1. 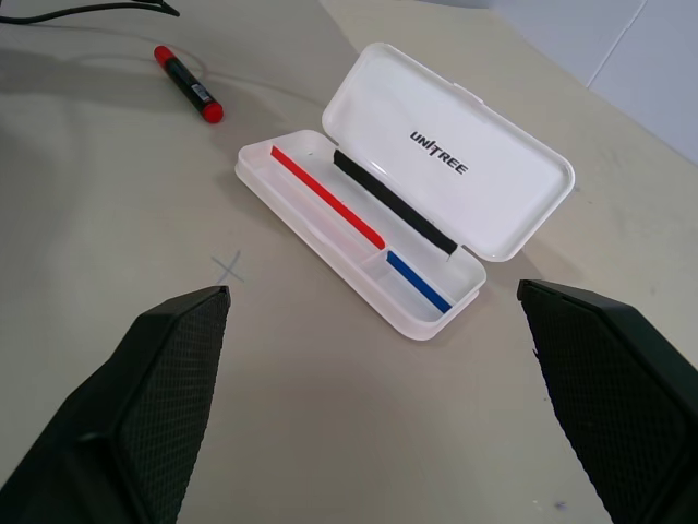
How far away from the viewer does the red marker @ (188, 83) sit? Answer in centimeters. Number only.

37

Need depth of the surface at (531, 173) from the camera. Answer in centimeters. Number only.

26

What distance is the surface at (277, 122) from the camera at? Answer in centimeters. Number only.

40

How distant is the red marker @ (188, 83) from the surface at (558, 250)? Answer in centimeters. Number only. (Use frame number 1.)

37

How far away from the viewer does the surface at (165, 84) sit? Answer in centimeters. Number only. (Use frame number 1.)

39

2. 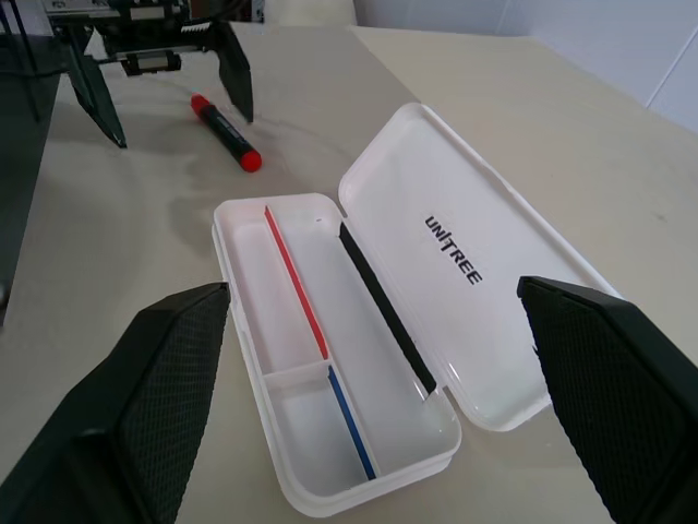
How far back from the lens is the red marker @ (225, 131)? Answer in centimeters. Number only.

39

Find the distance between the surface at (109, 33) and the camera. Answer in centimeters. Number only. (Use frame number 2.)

27

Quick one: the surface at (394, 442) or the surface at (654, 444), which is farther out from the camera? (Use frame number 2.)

surface at (394, 442)

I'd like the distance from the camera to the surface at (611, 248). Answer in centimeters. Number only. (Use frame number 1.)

43

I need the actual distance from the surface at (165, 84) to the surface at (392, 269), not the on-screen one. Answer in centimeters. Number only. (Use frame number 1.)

28

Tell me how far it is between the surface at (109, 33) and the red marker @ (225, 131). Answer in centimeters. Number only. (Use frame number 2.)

13

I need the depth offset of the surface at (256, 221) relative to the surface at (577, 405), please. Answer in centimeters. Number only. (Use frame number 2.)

24

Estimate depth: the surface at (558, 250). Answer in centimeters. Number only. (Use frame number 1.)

40

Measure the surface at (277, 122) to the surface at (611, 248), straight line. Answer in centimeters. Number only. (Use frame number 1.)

35

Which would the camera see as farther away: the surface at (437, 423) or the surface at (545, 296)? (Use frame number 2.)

surface at (437, 423)

